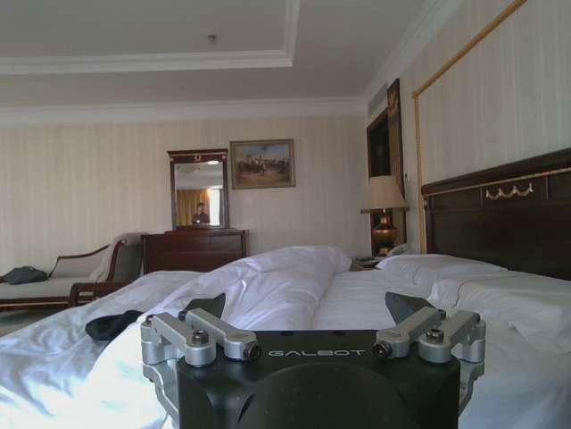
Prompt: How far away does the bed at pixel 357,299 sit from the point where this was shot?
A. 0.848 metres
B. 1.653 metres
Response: B. 1.653 metres

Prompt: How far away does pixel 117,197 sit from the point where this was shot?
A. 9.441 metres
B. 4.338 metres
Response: B. 4.338 metres

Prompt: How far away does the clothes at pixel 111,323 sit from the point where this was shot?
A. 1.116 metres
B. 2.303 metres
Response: A. 1.116 metres

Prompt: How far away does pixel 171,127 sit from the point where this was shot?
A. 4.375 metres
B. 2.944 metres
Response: A. 4.375 metres

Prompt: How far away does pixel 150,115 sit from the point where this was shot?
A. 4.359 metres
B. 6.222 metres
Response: A. 4.359 metres

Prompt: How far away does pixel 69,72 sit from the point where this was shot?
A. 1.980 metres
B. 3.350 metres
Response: B. 3.350 metres

